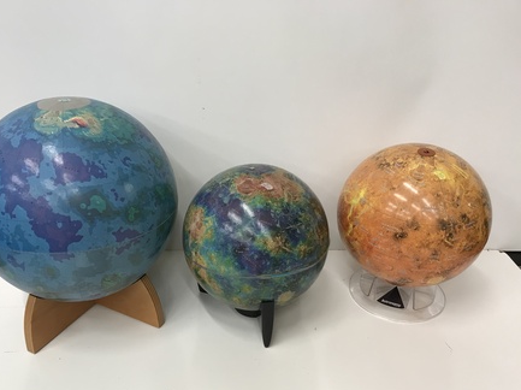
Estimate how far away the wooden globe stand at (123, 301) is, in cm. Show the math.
Opposite edges: (22, 326), (159, 297)
True span ~ 31.2 cm
Span in the image = sqrt((159 - 22)**2 + (326 - 297)**2) = 140 px
Focal length ~ 470 px
Distance = focal length * true span / span in the image = 470 * 31.2 / 140 = 104.7 cm
